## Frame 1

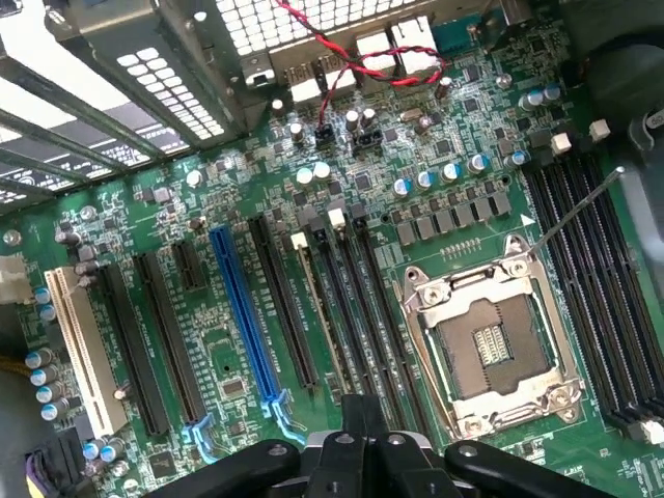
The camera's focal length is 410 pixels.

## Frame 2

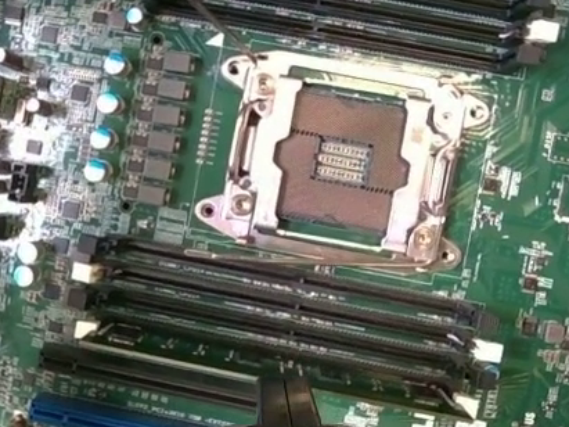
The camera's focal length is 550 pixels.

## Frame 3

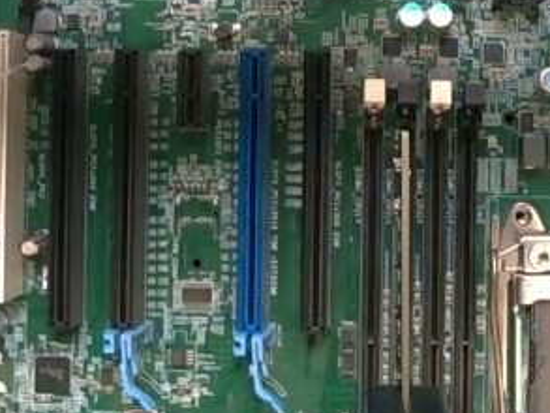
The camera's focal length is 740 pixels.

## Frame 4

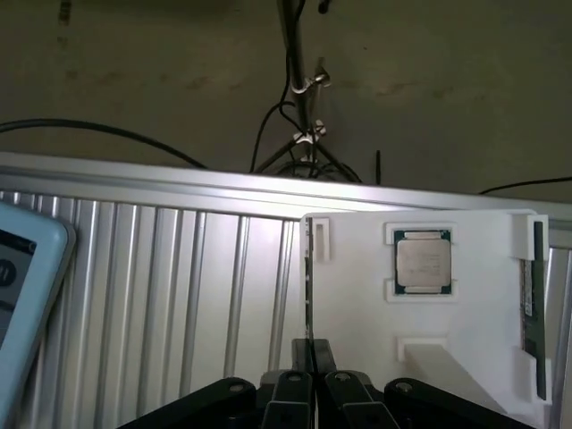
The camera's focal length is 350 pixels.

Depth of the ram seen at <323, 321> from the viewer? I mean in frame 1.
21.0 centimetres
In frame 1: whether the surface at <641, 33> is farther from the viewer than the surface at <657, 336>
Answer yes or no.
No
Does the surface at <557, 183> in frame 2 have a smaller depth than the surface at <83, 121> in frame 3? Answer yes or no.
Yes
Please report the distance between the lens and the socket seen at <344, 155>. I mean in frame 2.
21.2 centimetres
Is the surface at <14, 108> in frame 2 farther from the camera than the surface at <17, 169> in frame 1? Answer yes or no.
Yes
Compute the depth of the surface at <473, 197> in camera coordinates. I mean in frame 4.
30.1 centimetres
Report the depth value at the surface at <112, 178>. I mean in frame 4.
32.8 centimetres
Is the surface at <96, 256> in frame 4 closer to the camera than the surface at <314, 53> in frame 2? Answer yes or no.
No
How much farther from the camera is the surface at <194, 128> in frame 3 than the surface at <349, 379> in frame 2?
4.8 centimetres
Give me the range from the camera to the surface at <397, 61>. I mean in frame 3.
23.9 centimetres
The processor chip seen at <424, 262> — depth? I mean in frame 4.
28.4 centimetres
